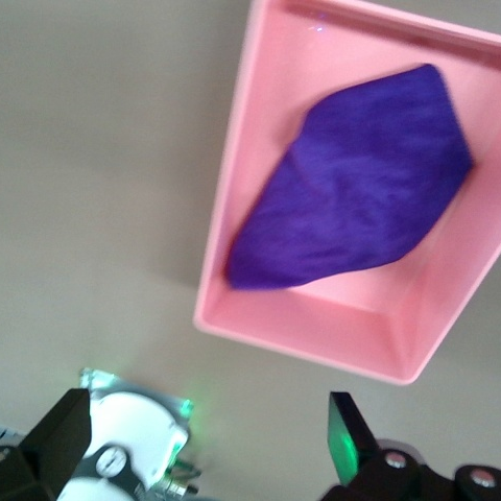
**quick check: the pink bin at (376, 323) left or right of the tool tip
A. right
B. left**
A

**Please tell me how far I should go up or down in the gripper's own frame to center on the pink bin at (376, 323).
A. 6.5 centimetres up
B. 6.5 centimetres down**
B

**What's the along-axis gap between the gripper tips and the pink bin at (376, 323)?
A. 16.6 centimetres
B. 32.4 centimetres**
B

